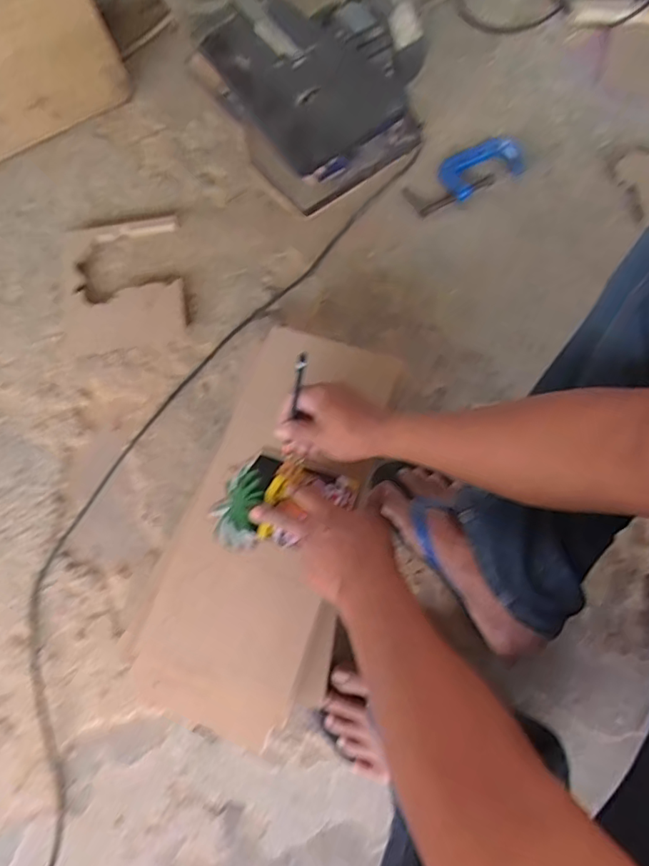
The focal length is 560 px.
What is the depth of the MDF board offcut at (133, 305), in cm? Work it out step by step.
Opposite edges: (126, 220), (126, 350)
Actual size: about 19.7 cm
Size in pixels = 350 - 220 = 130 px
Distance from the camera = focal length * actual size / size in pixels = 560 * 19.7 / 130 = 84.9 cm
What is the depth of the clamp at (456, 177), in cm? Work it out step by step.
Opposite edges: (408, 202), (520, 147)
Actual size: about 19.6 cm
Size in pixels = sqrt((520 - 408)^2 + (202 - 147)^2) = 125 px
Distance from the camera = focal length * actual size / size in pixels = 560 * 19.6 / 125 = 87.8 cm
